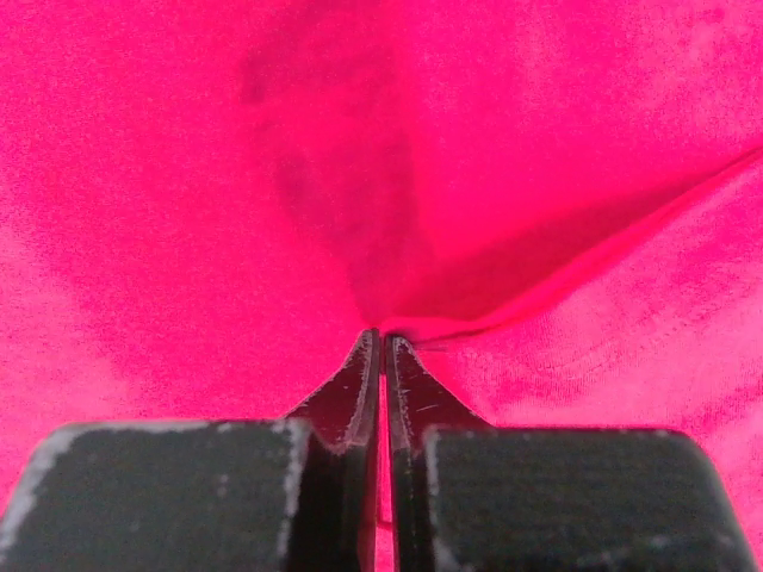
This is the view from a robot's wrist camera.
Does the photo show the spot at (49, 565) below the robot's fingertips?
yes
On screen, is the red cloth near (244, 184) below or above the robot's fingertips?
above
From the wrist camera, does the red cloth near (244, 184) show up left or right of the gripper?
left
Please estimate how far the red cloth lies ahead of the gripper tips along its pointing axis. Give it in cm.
4.6
